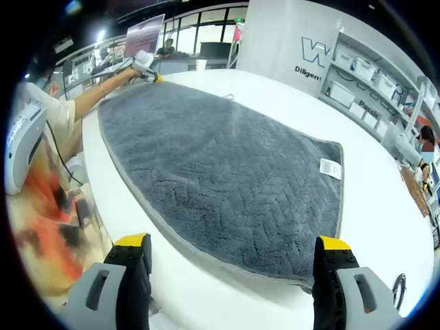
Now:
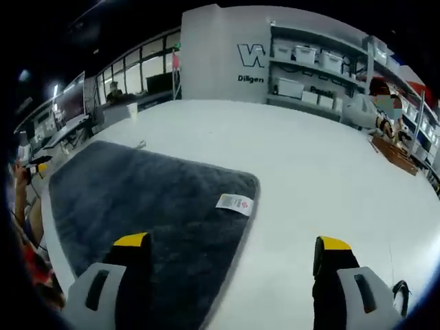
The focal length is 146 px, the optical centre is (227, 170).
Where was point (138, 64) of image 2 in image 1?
[194, 27]
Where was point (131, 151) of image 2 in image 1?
[220, 99]
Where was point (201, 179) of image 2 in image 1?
[304, 143]
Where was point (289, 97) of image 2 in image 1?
[339, 103]
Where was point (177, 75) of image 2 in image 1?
[236, 48]
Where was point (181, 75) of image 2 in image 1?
[240, 48]
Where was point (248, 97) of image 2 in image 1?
[300, 89]
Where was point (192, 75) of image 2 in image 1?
[251, 51]
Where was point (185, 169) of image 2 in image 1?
[288, 130]
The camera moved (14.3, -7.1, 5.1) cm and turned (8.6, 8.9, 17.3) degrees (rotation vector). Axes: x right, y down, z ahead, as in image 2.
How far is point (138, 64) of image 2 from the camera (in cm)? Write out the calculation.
In image 1: (194, 27)
Lens distortion: too large to triangulate
Depth by eye ≈ 296.0 cm
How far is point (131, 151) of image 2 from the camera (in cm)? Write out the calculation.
In image 1: (220, 99)
Lens distortion: too large to triangulate
Depth by eye ≈ 34.9 cm
